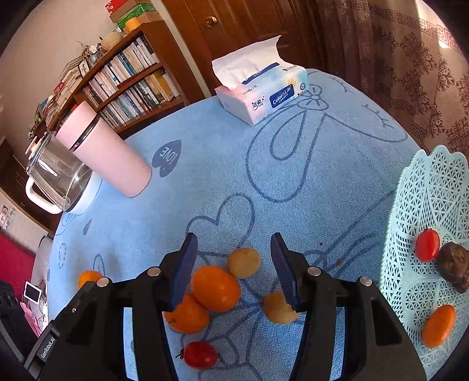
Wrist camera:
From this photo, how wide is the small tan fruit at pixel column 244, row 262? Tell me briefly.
I'd put it at 27 mm.
